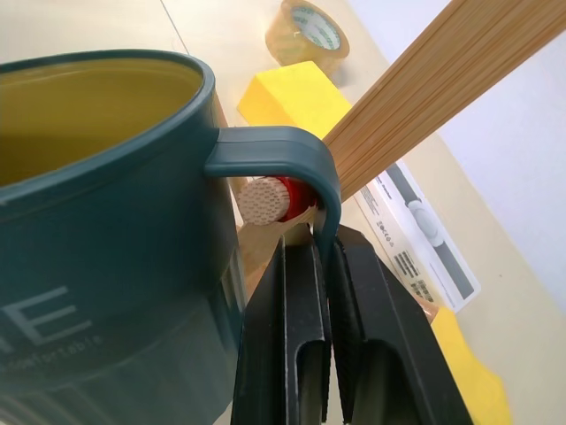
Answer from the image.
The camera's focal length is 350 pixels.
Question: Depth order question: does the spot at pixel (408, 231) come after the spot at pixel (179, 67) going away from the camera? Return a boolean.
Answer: True

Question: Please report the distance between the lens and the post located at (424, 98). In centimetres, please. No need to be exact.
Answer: 9

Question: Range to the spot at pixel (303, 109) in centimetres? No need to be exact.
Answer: 34

